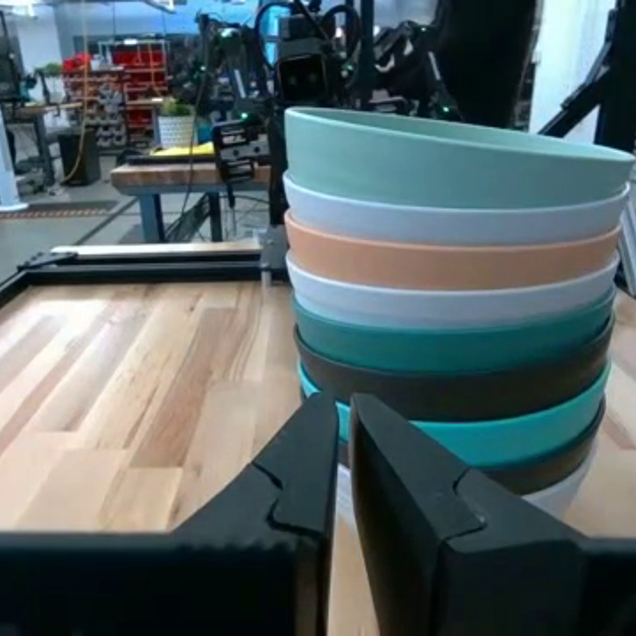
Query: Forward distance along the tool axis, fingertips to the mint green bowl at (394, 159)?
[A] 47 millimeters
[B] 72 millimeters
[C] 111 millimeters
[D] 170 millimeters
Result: [C]
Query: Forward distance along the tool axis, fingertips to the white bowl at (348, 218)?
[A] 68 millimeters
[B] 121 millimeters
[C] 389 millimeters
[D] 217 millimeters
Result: [B]
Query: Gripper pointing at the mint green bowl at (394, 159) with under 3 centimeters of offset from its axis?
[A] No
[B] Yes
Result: [A]
